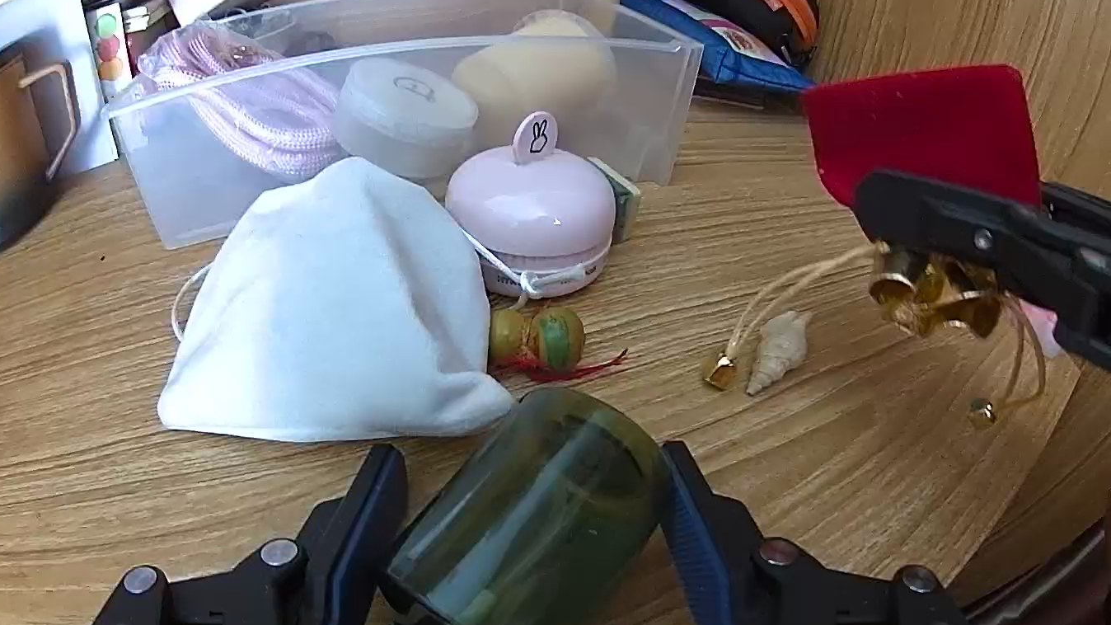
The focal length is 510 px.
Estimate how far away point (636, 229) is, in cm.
21.8
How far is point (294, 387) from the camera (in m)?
0.110
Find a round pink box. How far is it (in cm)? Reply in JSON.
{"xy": [531, 221], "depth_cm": 15.8}
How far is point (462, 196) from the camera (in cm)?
16.2
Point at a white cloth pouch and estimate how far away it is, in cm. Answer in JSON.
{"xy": [341, 312], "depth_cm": 11.0}
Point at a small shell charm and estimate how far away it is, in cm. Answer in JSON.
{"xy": [777, 340], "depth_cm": 15.6}
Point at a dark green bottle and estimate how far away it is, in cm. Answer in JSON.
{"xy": [531, 526], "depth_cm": 7.9}
